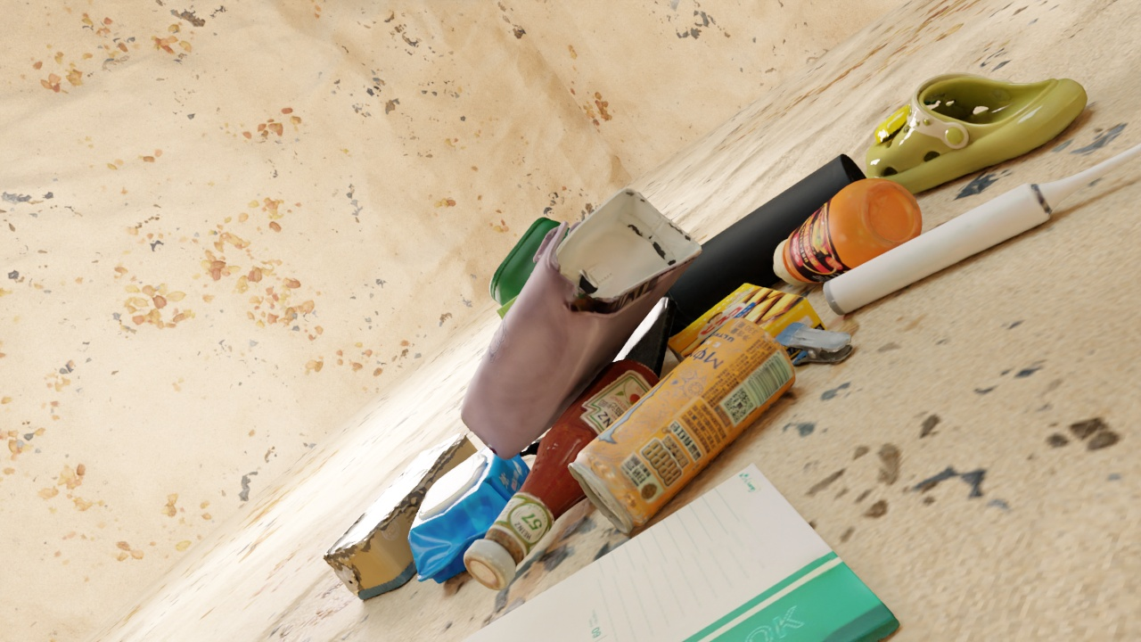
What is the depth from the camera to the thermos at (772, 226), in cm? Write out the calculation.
Opposite edges: (671, 304), (864, 177)
Actual size across the view ≈ 21.1 cm
Size in pixels = sqrt((864 - 671)^2 + (304 - 177)^2) = 231 px
Focal length ≈ 820 px
Depth = focal length * actual size / size in pixels = 820 * 21.1 / 231 = 74.9 cm
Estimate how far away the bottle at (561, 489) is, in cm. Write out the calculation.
Opposite edges: (635, 361), (483, 585)
Actual size across the view ≈ 19.3 cm
Size in pixels = sqrt((635 - 483)^2 + (585 - 361)^2) = 271 px
Depth = focal length * actual size / size in pixels = 820 * 19.3 / 271 = 58.4 cm
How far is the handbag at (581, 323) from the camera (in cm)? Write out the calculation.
Opposite edges: (653, 205), (471, 431)
Actual size across the view ≈ 23.3 cm
Size in pixels = sqrt((653 - 471)^2 + (431 - 205)^2) = 290 px
Depth = focal length * actual size / size in pixels = 820 * 23.3 / 290 = 65.9 cm
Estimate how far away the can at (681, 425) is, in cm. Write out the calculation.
Opposite edges: (596, 505), (773, 338)
Actual size across the view ≈ 15.1 cm
Size in pixels = sqrt((773 - 596)^2 + (505 - 338)^2) = 243 px
Depth = focal length * actual size / size in pixels = 820 * 15.1 / 243 = 51.0 cm
